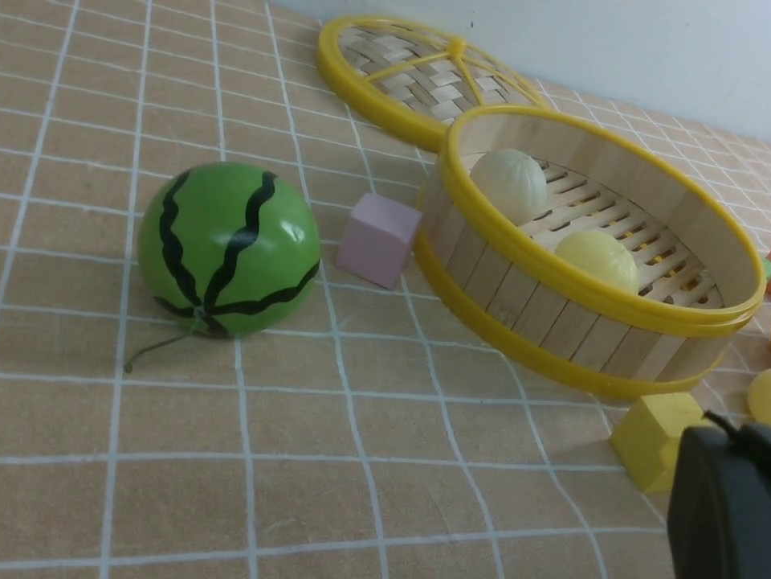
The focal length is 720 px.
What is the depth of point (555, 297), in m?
0.376
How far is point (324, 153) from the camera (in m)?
0.496
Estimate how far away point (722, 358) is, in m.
0.491
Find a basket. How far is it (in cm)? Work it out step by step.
Location: (621, 344)
Edge pixels: (432, 173), (729, 338)
Size in pixels = sqrt((729 - 432)^2 + (338 - 173)^2) = 340 px
Real size: about 19.4 cm
Depth = focal length * real size / size in pixels = 720 * 19.4 / 340 = 41.1 cm
